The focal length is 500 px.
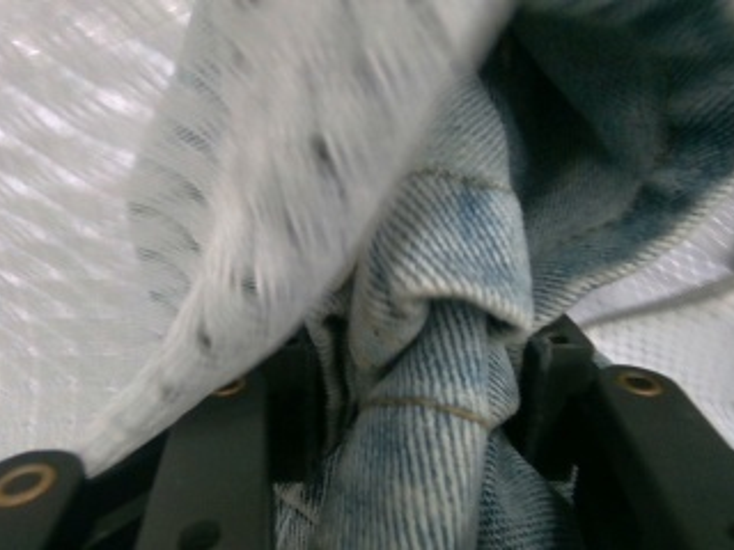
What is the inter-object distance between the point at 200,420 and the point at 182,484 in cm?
1.1

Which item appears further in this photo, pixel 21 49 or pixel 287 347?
pixel 21 49

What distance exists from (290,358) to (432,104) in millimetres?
43

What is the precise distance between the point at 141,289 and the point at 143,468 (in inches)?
5.65

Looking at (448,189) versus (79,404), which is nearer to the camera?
(448,189)

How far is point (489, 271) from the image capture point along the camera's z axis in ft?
0.21

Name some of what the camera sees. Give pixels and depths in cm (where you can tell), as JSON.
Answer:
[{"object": "mesh bag", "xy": [1, 230]}, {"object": "denim", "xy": [443, 333], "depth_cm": 6.5}]

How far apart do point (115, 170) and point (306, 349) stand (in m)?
0.18

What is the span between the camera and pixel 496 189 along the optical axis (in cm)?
6.8

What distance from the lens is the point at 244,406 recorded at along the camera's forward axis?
0.218 feet

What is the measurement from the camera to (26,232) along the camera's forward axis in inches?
7.45

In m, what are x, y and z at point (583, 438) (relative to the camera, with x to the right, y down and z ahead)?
(0.030, 0.022, 0.069)

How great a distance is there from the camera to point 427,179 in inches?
2.66

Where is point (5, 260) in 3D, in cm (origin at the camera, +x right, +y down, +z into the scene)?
(-13.6, -0.6, 18.2)

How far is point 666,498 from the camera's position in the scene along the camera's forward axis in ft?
0.17

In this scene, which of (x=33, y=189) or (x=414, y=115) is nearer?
(x=414, y=115)

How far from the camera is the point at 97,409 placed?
16.8 centimetres

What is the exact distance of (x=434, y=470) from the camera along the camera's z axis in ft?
0.19
